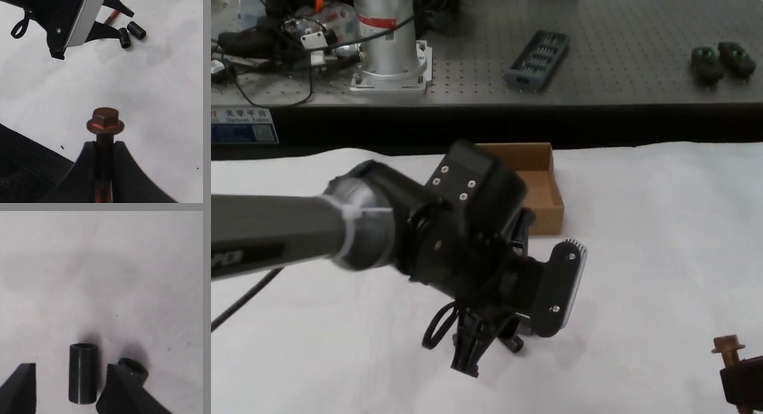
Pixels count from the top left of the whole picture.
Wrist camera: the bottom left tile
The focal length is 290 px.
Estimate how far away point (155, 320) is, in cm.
16.2
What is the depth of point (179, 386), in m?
0.16
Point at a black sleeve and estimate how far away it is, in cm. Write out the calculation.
Location: (84, 373)
Endpoints: (83, 404), (85, 343)
Span in pixels = sqrt((85 - 83)**2 + (404 - 343)**2) = 61 px
Real span ~ 3.5 cm
Distance = focal length * real span / span in pixels = 290 * 3.5 / 61 = 16.6 cm
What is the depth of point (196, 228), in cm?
14.9
